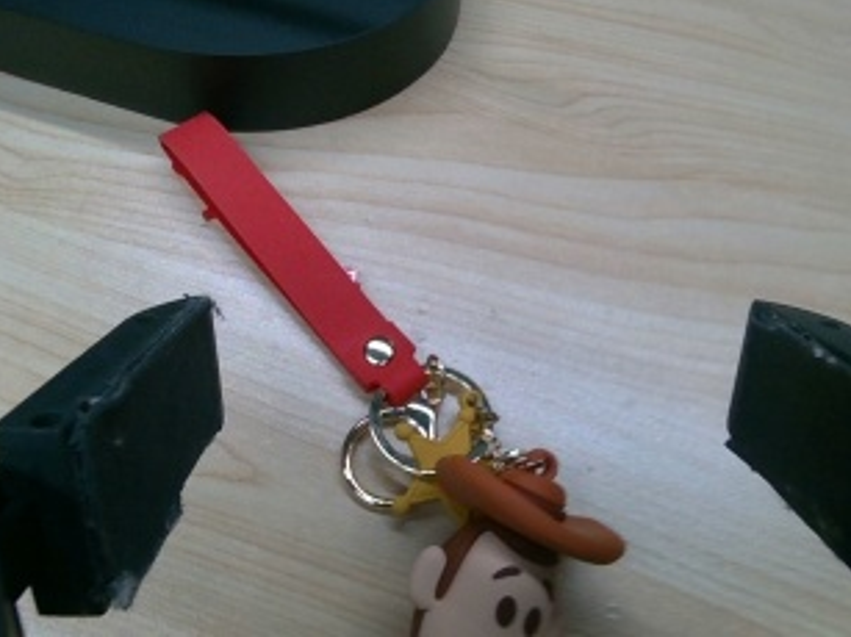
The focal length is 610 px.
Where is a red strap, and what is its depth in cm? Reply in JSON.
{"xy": [245, 203], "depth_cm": 16.6}
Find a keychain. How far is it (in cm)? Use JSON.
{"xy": [483, 577], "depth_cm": 11.0}
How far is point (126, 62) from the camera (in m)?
0.178
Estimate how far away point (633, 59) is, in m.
0.225
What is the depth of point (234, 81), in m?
0.178
